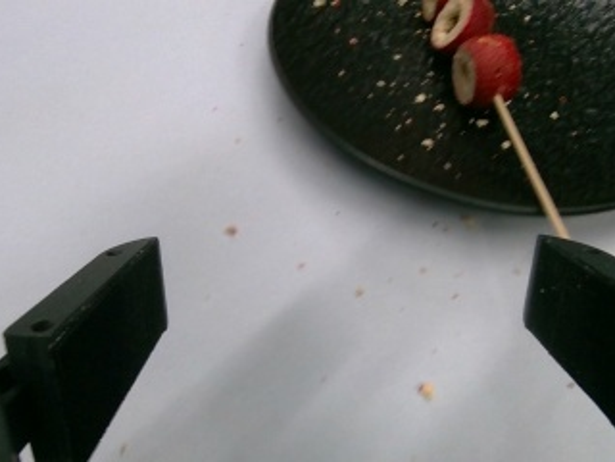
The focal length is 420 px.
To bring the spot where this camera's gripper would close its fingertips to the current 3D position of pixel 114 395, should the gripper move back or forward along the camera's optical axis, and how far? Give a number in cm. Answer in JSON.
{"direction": "back", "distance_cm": 3.8}

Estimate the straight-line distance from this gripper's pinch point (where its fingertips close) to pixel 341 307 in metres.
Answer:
0.04

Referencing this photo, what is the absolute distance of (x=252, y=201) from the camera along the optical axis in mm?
176

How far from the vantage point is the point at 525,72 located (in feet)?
0.69

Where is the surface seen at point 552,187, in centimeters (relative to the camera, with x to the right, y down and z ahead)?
(9.4, -1.7, 16.0)

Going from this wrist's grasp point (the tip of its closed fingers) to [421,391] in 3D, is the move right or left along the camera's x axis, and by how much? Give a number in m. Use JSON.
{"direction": "right", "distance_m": 0.030}

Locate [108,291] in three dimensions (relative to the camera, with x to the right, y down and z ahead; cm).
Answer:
(-3.5, 1.1, 7.3)

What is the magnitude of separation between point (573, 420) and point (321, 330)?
3.43 inches

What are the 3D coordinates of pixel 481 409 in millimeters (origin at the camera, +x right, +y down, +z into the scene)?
(57, 59, 137)

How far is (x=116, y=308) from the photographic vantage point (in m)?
0.07

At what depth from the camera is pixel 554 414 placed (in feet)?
0.45

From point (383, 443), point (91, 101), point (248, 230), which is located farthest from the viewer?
point (91, 101)

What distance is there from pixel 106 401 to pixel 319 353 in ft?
0.27

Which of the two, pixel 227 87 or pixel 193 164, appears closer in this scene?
pixel 193 164

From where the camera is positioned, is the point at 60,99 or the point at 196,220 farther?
the point at 60,99

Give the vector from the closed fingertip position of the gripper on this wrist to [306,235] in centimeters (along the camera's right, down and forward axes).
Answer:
(-0.9, -0.6, 5.5)

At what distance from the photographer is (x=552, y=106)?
0.20m

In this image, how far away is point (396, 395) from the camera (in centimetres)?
13.9

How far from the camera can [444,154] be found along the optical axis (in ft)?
0.56

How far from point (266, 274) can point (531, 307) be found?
0.303 feet

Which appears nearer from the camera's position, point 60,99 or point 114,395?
point 114,395

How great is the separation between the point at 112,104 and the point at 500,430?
0.696 ft

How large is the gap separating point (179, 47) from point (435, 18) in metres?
0.14

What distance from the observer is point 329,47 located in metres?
0.20

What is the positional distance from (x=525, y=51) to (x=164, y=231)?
0.20 meters

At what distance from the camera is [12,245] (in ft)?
0.53

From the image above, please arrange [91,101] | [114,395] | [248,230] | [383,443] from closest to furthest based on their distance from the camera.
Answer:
[114,395] → [383,443] → [248,230] → [91,101]
